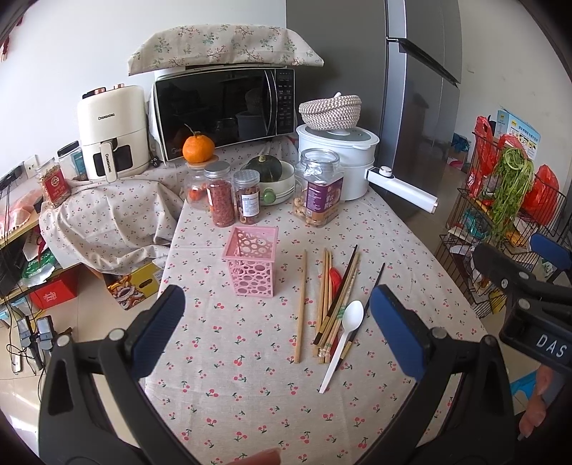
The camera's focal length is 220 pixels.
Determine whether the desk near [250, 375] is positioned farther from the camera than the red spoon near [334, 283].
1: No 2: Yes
1
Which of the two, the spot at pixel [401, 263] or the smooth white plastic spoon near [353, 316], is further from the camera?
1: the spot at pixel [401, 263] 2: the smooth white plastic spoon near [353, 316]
1
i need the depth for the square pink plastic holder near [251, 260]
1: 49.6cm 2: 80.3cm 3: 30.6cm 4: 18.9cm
3
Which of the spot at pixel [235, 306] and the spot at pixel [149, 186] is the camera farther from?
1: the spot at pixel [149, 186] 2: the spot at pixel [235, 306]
1
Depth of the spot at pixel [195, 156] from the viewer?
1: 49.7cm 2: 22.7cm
1
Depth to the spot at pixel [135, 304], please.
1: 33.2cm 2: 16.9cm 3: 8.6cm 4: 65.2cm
4
